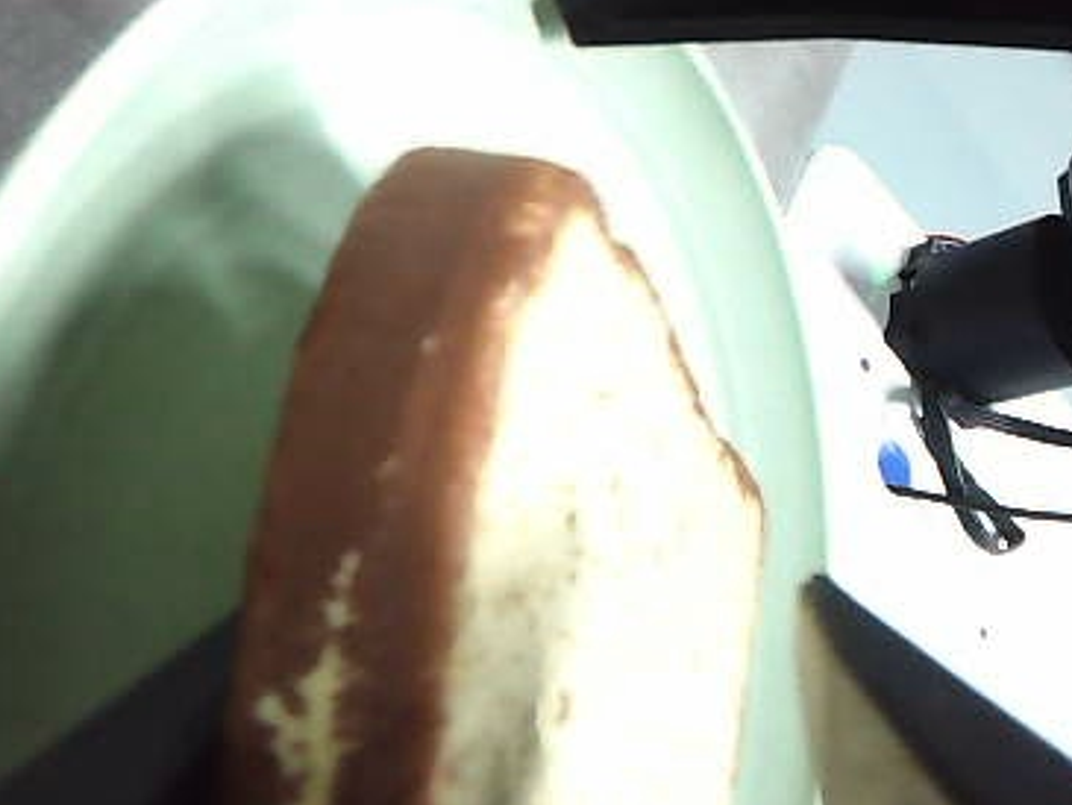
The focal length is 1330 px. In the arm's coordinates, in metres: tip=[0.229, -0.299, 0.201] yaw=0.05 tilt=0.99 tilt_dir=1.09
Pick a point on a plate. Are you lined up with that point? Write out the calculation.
Plate: pixel (145, 383)
Going straight down, the gripper lands at: (561, 618)
Offset right in the image ≈ -0.033 m
Offset up in the image ≈ 0.025 m
Image right, in the arm's axes = (cos(yaw), sin(yaw)) = (cos(0.05), sin(0.05)) = (0.999, 0.050)
Image up, in the arm's axes = (-sin(yaw), cos(yaw)) = (-0.050, 0.999)
Move = offset right × image right + offset up × image up = -0.033 × (0.999, 0.050) + 0.025 × (-0.050, 0.999) = (-0.034, 0.023) m
Goal = tip + move = (0.229, -0.299) + (-0.034, 0.023) = (0.195, -0.276) m
Distance to move = √((-0.034)² + 0.023²) = 0.041 m
Lined up (within 0.02 m)? 0.041 ≥ 0.02, so no
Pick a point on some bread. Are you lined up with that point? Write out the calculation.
Bread: pixel (500, 589)
Going straight down, the gripper lands at: (561, 618)
Offset right in the image ≈ -0.022 m
Offset up in the image ≈ -0.004 m
Image right, in the arm's axes = (cos(yaw), sin(yaw)) = (cos(0.05), sin(0.05)) = (0.999, 0.050)
Image up, in the arm's axes = (-sin(yaw), cos(yaw)) = (-0.050, 0.999)
Move = offset right × image right + offset up × image up = -0.022 × (0.999, 0.050) + (-0.004) × (-0.050, 0.999) = (-0.022, -0.005) m
Goal = tip + move = (0.229, -0.299) + (-0.022, -0.005) = (0.207, -0.304) m
Distance to move = √((-0.022)² + (-0.005)²) = 0.023 m
Lined up (within 0.02 m)? 0.023 ≥ 0.02, so no
